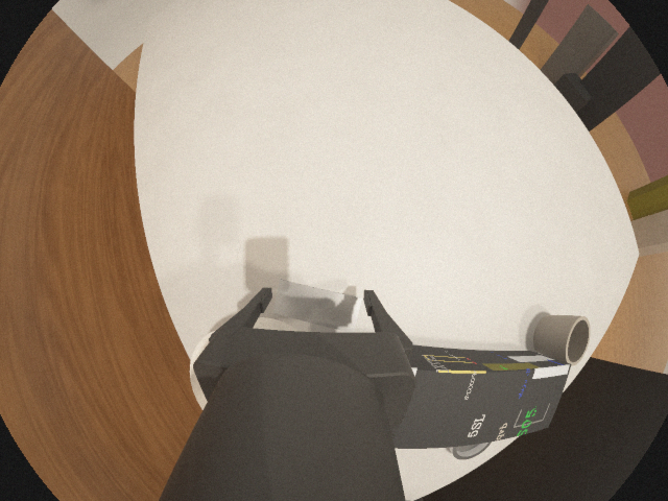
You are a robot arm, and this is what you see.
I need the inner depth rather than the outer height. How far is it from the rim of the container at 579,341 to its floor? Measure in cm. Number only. 5.0
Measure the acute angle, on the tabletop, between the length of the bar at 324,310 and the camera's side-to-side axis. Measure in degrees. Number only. 13
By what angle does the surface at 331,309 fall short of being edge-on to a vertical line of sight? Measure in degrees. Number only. 90
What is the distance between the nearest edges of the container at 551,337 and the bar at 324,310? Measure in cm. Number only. 19.6
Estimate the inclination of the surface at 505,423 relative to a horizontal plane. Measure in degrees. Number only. 0
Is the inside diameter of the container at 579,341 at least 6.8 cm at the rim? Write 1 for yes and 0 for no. 0
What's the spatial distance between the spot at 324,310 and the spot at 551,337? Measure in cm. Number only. 22.5
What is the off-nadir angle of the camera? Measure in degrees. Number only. 8
